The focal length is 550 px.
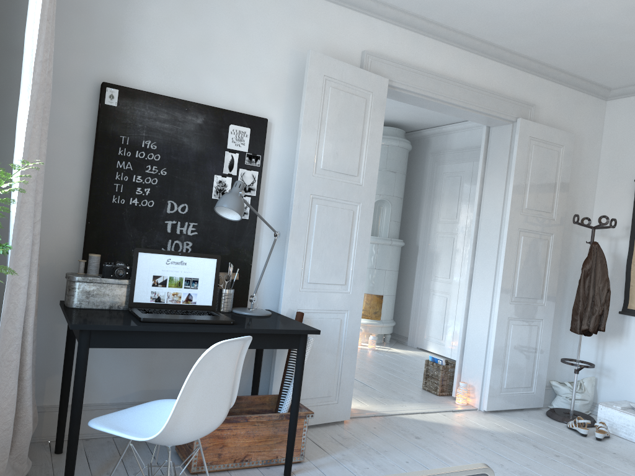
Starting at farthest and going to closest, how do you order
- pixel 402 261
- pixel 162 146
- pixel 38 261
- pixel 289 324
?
pixel 402 261, pixel 162 146, pixel 289 324, pixel 38 261

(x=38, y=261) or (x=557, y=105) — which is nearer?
(x=38, y=261)

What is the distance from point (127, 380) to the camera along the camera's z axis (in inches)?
122

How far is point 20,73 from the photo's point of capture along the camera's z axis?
9.02ft

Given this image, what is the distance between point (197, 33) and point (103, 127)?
78 cm

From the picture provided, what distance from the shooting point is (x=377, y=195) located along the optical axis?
270 inches

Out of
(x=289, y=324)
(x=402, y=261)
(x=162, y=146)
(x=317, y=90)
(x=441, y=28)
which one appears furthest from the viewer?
(x=402, y=261)

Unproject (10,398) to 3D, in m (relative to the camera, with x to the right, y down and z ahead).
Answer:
(-1.19, 0.58, 2.13)

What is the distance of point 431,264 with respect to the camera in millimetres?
6846

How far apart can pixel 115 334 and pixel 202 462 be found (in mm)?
822

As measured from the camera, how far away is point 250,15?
3299 mm

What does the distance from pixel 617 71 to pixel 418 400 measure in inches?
122

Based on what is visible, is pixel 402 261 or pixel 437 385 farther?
pixel 402 261

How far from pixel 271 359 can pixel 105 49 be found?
2044 mm

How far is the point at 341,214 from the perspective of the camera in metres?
3.55

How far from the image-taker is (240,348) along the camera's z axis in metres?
2.07

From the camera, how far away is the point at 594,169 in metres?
4.91

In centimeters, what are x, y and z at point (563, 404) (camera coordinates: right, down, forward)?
(209, 133, 467)

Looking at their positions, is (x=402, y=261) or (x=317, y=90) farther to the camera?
(x=402, y=261)

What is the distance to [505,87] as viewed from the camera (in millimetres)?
4330

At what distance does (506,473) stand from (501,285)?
158 centimetres

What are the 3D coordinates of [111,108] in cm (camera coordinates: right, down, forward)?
(-109, -74, 291)

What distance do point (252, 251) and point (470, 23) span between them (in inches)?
86.2
